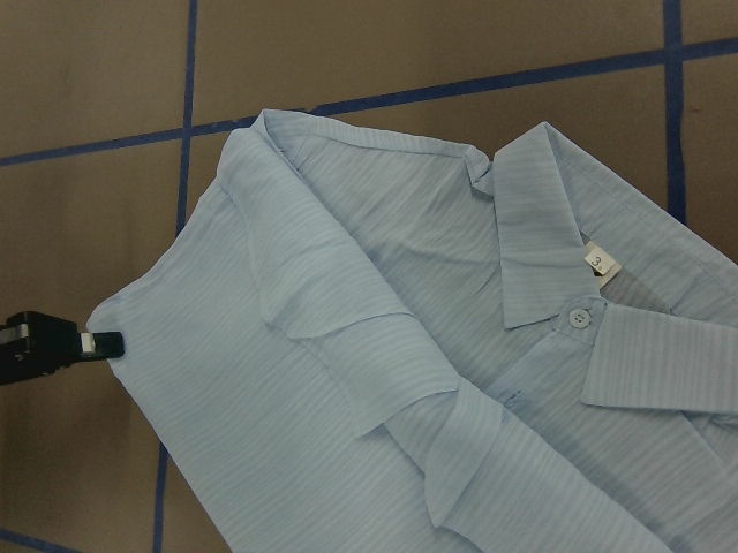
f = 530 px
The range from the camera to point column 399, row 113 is 400 millimeters.
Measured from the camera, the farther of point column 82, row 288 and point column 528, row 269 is point column 82, row 288.
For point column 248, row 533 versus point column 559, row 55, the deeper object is point column 248, row 533.
